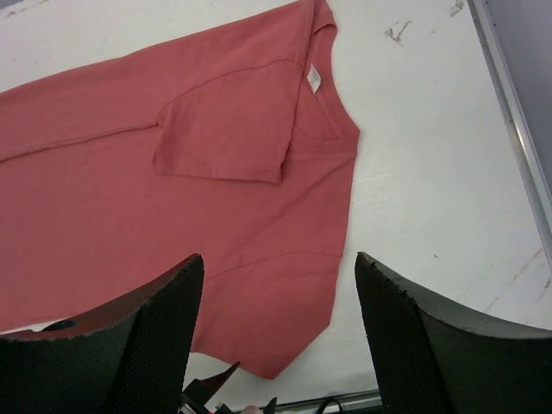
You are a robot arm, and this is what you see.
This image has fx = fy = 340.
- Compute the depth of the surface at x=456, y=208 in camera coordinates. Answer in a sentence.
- Relative to the camera, the surface at x=456, y=208 sits at a depth of 41.7 cm.
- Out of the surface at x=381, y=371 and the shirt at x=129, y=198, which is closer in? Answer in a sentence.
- Of the surface at x=381, y=371 and the shirt at x=129, y=198, the one in front from the camera's view is the surface at x=381, y=371.
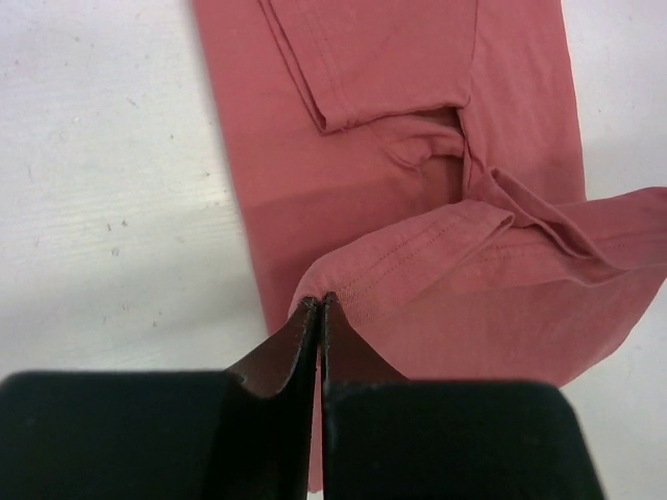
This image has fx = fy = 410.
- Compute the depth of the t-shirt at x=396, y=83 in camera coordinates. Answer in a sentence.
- Relative to the camera, the t-shirt at x=396, y=83 sits at a depth of 25.4 cm.
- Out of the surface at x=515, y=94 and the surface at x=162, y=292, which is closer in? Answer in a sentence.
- Of the surface at x=515, y=94 and the surface at x=162, y=292, the one in front from the camera's view is the surface at x=162, y=292.
